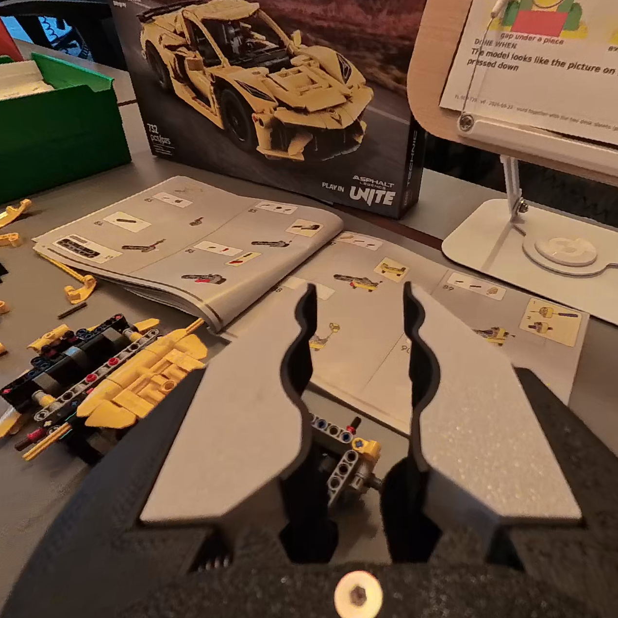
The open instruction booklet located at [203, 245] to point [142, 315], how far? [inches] About 3.8 in
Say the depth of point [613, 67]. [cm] About 24.1 cm
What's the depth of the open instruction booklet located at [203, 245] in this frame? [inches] About 16.5 in
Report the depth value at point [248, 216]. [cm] About 45.7 cm
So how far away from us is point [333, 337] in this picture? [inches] About 12.4 in
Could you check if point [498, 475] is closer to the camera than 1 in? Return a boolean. False
